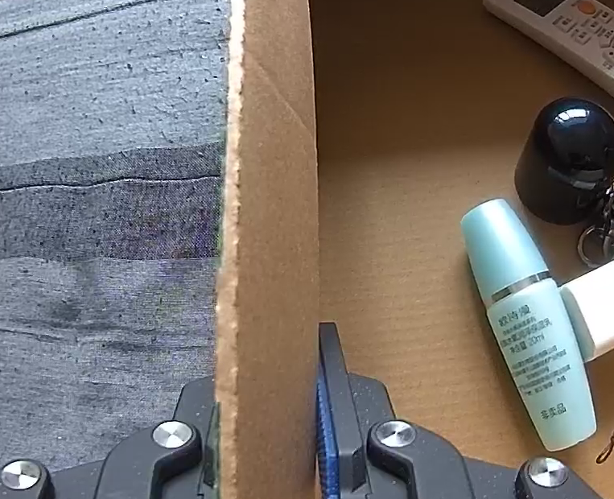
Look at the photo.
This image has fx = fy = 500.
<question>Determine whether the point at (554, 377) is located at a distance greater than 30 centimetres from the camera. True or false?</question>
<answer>False</answer>
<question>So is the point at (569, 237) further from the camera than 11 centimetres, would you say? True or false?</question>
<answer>True</answer>
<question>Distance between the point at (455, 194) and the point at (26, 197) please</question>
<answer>19.6 centimetres</answer>
